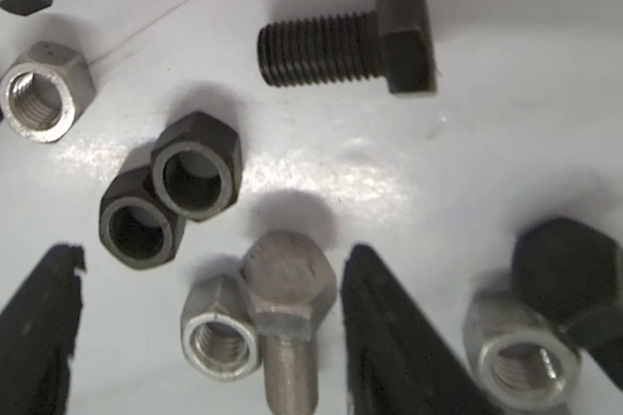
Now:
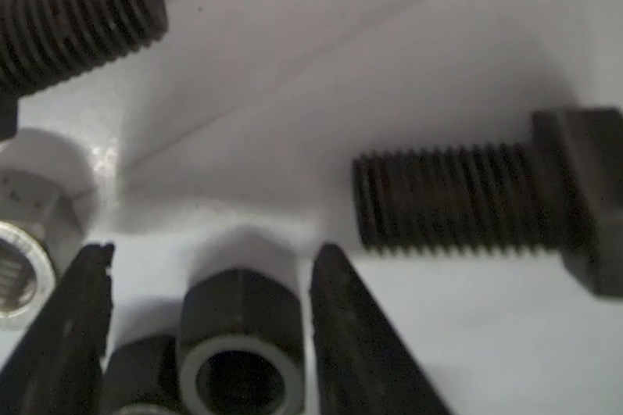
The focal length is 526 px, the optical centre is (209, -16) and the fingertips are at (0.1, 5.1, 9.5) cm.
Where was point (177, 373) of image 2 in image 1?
[152, 174]
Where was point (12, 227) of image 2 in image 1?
[49, 69]
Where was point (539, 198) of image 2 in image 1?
[361, 37]
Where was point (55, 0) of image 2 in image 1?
out of view
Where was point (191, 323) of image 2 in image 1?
[161, 142]
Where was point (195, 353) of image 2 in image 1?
[161, 156]
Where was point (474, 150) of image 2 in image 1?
[337, 17]
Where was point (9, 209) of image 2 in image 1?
[47, 59]
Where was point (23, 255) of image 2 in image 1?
[56, 92]
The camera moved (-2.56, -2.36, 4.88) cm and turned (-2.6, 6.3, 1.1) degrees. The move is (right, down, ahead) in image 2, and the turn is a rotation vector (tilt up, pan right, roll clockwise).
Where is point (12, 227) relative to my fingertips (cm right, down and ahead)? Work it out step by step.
In image 1: (49, 69)
Lens distortion: small
Corrected for the turn = (49, 69) rotated by (2.6, -6.3, -1.1) degrees = (-14, 51)
Shift in y = 51 - 227 = -176 px
Pixels from centre = 51 - (-16) = 67 px
Depth = (focal length × move down - pixels from centre × move ahead) / shift = (526 × (-2.36) - 67 × 4.88) / (-176) = (-1241.36 - 326.96) / (-176) = -1568.32 / (-176) = 8.9 cm
Right of the camera ≈ -3.4 cm
Down from the camera ≈ 3.9 cm
Offset = (right, down, depth) - fingertips = (-3.4, 3.9, 8.9) - (0.1, 5.1, 9.5) = (-3.5, -1.2, -0.6) cm
Between the fingers? maybe
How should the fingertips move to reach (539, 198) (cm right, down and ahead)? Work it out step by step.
In image 1: (361, 37)
Lens distortion: small
Corrected for the turn = (361, 37) rotated by (2.6, -6.3, -1.1) degrees = (300, 10)
Shift in x = 300 - 539 = -239 px
Pixels from centre = 300 - 209 = 91 px
Depth = (focal length × move right - pixels from centre × move ahead) / shift = (526 × (-2.56) - 91 × 4.88) / (-239) = (-1346.56 - 444.08) / (-239) = -1790.64 / (-239) = 7.5 cm
Right of the camera = (x - centre x) × depth / focal length = (539 - 209) × 7.5 / 526 = 4.7 cm
Down from the camera = (y - centre y) × depth / focal length = (198 - (-16)) × 7.5 / 526 = 3.1 cm
Offset = (right, down, depth) - fingertips = (4.7, 3.1, 7.5) - (0.1, 5.1, 9.5) = (4.6, -2.0, -2.0) cm
Between the fingers? no
